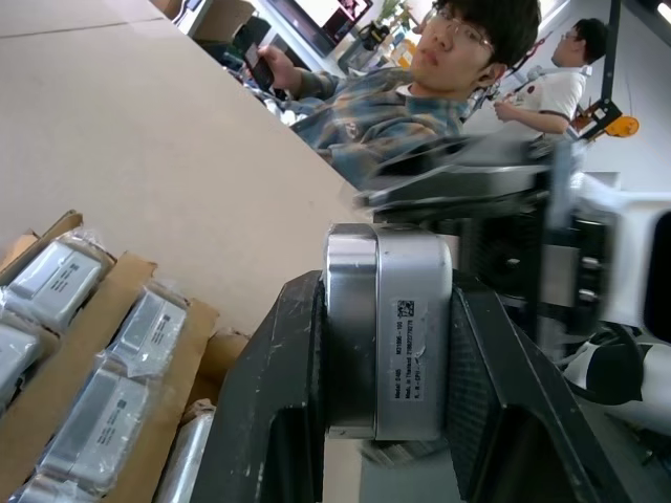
Input: Between the surface at column 461, row 365 and the surface at column 143, row 154, how much farther out is the latter (millimeters)?
Output: 258 millimetres
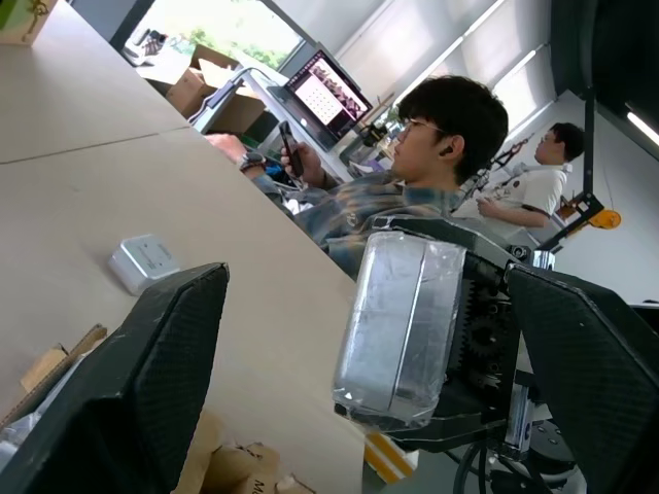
Input: Between the surface at column 81, row 259 and the surface at column 310, row 210, how much farther out is the latter (millimeters)?
Output: 591 millimetres
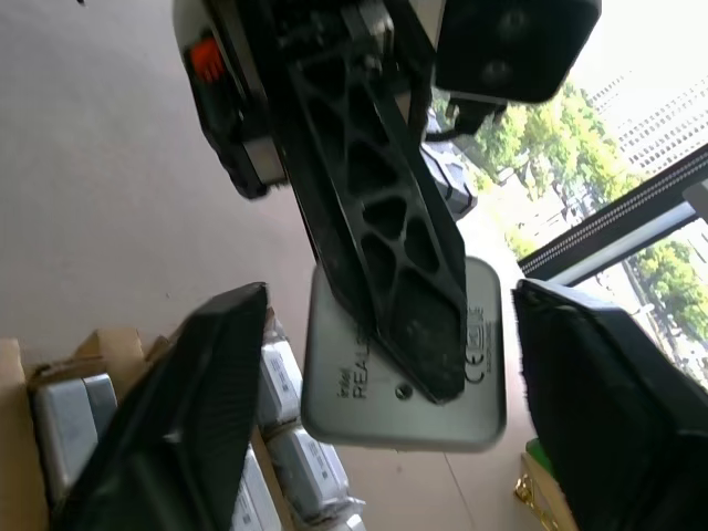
Input: Between the surface at column 228, row 511 and the surface at column 215, row 19, how much farther out is the latter (millimeters)?
Output: 35 millimetres
